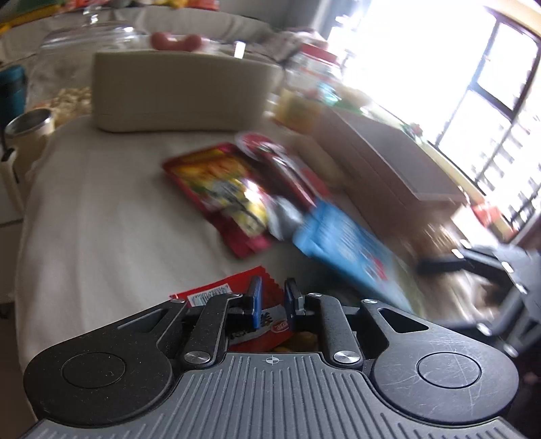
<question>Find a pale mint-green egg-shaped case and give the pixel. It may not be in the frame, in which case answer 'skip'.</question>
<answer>skip</answer>
<question>From where this photo was taken, how far away is the surface at (483, 182), in mm?</question>
<answer>2172 mm</answer>
<question>Point to a red snack packet, then give the depth in mm. It may not be in the frame, in which case answer 'skip'.</question>
<answer>(241, 280), 180 mm</answer>
<question>Tell me the distance from the viewpoint to the surface at (124, 80). (Unit: mm)</question>
<answer>216 mm</answer>
